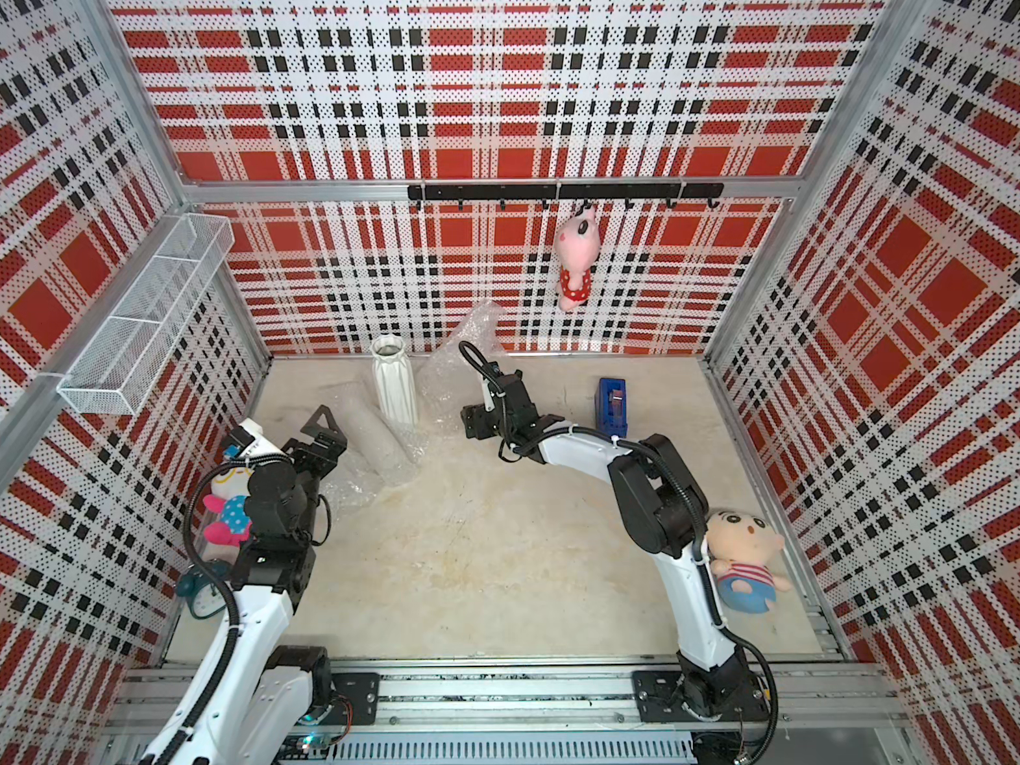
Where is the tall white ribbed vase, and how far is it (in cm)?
(392, 376), 94.2 cm
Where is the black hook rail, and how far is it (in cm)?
(673, 191), 90.5 cm
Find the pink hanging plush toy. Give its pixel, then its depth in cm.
(577, 235), 91.7 cm
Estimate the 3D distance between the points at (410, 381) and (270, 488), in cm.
46.1
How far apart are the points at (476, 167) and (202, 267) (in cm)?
52.1
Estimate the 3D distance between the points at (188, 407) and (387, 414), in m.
0.394
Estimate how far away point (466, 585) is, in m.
0.867
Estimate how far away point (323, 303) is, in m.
1.156
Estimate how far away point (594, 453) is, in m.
0.657
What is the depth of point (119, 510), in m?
0.771
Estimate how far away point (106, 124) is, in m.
0.756
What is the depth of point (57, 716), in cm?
64.9
